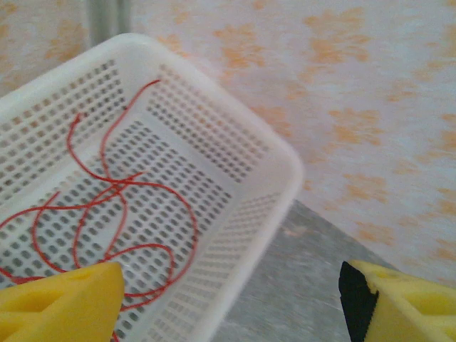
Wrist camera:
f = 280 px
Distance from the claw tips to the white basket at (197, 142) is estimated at 0.295 m.
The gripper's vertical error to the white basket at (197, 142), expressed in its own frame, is 0.056 m down.
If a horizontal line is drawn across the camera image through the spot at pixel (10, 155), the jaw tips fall below it.
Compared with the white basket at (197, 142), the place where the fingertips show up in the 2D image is lower.
